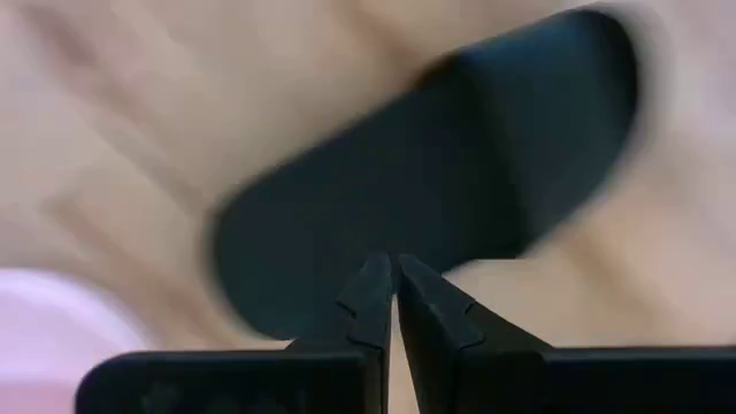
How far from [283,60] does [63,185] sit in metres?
0.12

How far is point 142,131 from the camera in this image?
175mm

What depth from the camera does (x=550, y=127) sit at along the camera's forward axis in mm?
155

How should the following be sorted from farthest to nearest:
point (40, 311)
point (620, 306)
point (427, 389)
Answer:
point (620, 306) → point (40, 311) → point (427, 389)

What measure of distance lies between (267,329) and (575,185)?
0.484 ft

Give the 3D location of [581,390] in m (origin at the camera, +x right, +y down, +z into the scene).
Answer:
(0.021, 0.018, 0.036)

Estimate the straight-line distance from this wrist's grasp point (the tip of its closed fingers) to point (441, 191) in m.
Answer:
0.07

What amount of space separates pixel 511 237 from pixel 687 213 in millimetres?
167

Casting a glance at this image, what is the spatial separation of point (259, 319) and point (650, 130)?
0.26 m

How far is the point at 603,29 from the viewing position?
18.3cm

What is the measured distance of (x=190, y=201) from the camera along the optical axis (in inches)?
7.09

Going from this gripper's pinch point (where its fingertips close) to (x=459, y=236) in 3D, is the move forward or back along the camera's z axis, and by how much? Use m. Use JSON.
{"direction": "forward", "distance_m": 0.064}

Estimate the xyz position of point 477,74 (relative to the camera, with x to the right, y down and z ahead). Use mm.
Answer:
(43, -52, 145)

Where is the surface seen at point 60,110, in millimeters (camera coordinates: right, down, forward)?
(-140, -44, 168)

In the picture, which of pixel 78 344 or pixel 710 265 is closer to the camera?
pixel 78 344

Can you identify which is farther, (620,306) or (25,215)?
(620,306)

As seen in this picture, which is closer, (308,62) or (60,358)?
(60,358)

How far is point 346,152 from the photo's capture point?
17.1 centimetres

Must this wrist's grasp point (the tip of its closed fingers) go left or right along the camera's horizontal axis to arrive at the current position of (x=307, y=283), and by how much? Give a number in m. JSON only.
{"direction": "left", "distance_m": 0.037}

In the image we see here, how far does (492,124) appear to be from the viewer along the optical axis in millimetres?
148

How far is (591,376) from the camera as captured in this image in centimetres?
3.5

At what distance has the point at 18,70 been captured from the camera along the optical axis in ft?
0.54

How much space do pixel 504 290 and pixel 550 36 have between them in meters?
0.13

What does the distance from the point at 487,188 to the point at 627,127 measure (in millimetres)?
87

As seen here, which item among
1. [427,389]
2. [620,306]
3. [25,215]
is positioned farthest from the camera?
[620,306]

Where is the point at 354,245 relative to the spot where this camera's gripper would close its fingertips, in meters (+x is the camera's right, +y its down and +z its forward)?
(-0.016, -0.001, 0.059)

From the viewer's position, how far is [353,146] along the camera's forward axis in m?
0.17
